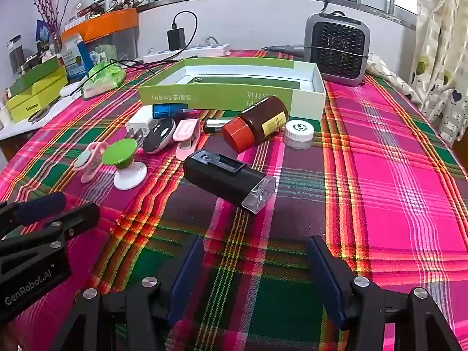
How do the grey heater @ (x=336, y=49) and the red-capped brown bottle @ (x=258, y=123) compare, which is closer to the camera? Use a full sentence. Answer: Comparing the grey heater @ (x=336, y=49) and the red-capped brown bottle @ (x=258, y=123), the smaller distance from the camera belongs to the red-capped brown bottle.
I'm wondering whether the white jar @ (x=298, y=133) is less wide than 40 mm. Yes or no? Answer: yes
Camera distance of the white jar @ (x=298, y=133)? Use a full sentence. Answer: The camera depth at the white jar @ (x=298, y=133) is 180 mm.
